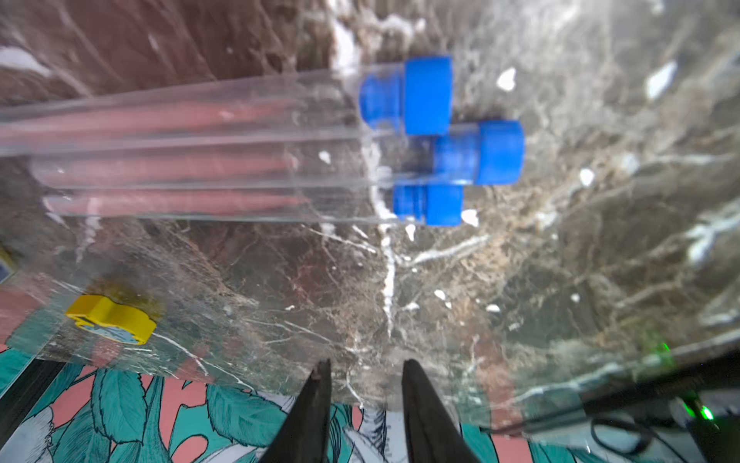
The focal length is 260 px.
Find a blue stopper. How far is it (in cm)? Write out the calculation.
Location: (502, 134)
Endpoints: (480, 151), (524, 154)
Size in the image = √((524 - 480)² + (154 - 151)²) = 44 px
Actual size ≈ 1.0 cm
Depth = focal length · actual size / size in the image = 260 · 1.0 / 44 = 5.9 cm
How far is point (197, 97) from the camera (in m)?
0.076
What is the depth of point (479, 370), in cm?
21.2
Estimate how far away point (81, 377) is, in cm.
43.3
